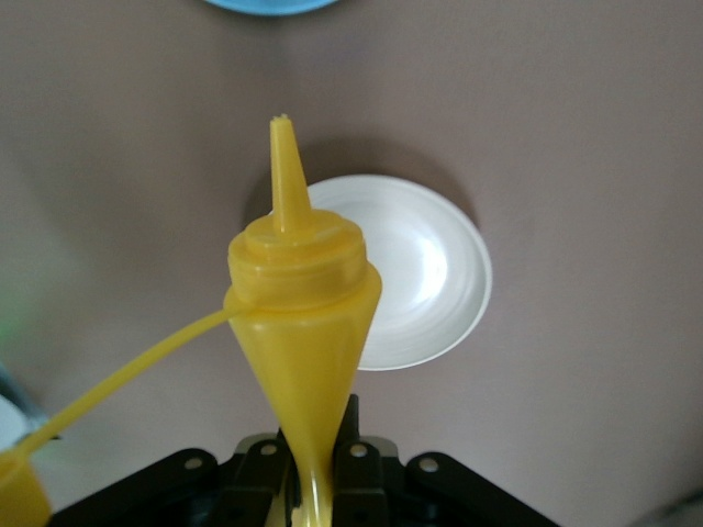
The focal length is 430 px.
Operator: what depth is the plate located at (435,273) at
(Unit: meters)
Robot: About 0.361 meters.
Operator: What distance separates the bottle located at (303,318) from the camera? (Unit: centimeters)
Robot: The camera is 11.3 centimeters from the bottle located at (303,318).
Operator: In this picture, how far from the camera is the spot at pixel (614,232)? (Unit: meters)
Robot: 0.329 meters from the camera.
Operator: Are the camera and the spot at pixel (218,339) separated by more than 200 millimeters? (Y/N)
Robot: Y
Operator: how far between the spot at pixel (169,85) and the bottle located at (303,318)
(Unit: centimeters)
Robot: Close to 26.0 centimeters.
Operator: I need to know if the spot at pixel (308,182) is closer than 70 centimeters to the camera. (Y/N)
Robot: Y
